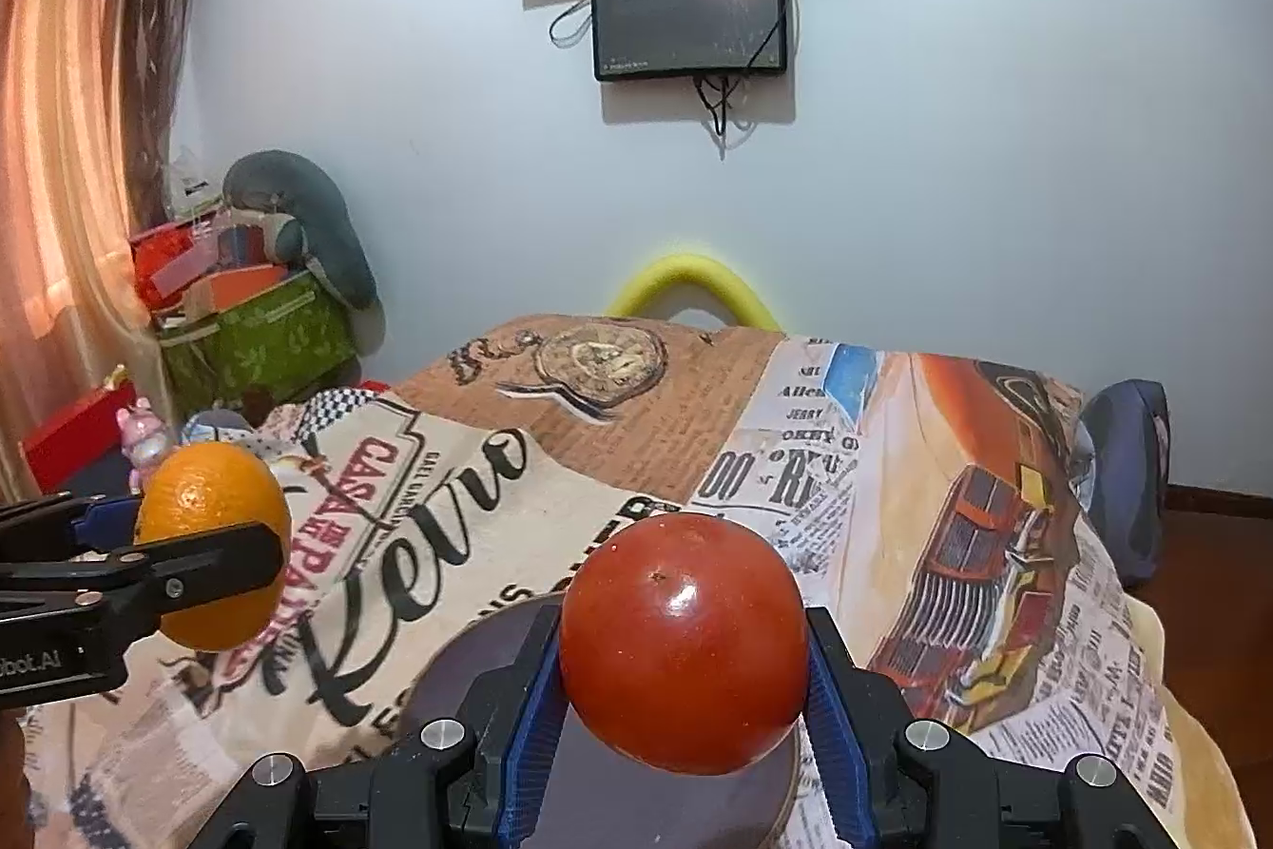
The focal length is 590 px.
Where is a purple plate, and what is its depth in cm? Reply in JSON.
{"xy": [613, 809], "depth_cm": 23.9}
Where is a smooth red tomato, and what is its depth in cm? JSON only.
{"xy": [683, 629], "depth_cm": 8.8}
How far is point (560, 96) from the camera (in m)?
1.089
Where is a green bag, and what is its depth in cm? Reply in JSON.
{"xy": [276, 341], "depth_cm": 121.5}
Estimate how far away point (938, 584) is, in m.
0.348
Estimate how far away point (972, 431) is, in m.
0.444
